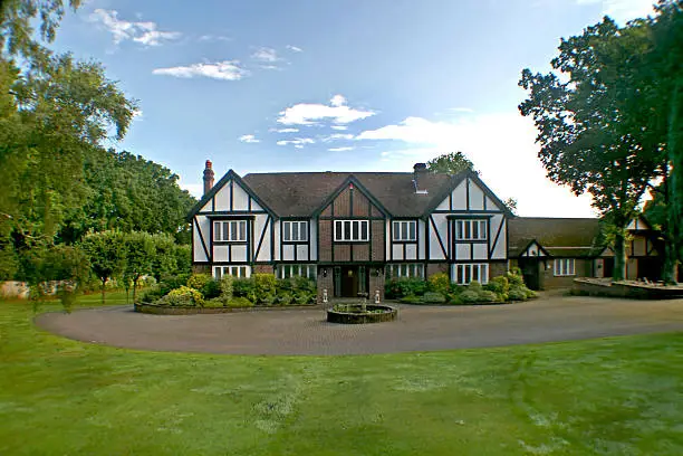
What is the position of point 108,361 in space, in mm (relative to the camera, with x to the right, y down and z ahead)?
(-6334, 3630, 11719)

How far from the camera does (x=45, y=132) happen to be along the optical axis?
11.3m

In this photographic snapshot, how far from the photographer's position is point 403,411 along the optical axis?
24.9ft

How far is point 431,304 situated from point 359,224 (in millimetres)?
7021

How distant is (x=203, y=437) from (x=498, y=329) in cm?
1334

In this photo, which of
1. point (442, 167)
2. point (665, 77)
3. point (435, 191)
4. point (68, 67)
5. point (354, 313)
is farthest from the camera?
point (442, 167)

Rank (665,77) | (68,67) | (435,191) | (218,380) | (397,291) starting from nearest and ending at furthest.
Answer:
(665,77) < (218,380) < (68,67) < (397,291) < (435,191)

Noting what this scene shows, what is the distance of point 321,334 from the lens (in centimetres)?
1630

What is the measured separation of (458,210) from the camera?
3045 cm

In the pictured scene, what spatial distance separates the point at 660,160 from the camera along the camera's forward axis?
18.4 meters

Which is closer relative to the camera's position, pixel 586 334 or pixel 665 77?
pixel 665 77

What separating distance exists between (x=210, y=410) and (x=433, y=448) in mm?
4061

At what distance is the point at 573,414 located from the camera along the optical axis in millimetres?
7305

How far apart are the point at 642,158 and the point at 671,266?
671 inches

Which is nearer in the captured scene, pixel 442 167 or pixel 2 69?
pixel 2 69

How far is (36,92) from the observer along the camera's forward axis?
40.2 ft

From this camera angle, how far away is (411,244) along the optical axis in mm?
30234

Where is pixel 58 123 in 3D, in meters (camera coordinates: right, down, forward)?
(-7.51, -2.77, 11.43)

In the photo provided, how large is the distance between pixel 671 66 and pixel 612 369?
288 inches

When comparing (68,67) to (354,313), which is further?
(354,313)

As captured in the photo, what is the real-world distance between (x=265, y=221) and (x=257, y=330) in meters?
12.5

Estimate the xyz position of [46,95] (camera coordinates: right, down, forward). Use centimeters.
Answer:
(-845, -379, 1233)

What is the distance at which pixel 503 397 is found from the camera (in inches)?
325
